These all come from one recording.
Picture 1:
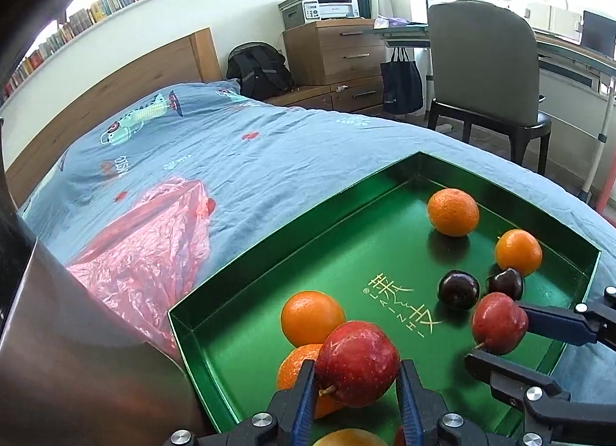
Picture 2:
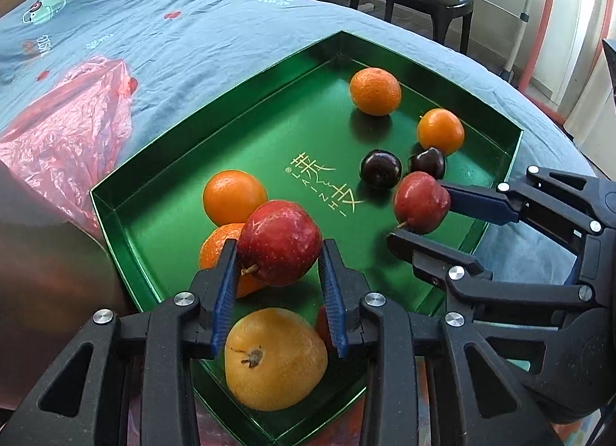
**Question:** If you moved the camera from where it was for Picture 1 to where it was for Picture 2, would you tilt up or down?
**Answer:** down

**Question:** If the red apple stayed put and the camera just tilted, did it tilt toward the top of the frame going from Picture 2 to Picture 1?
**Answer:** yes

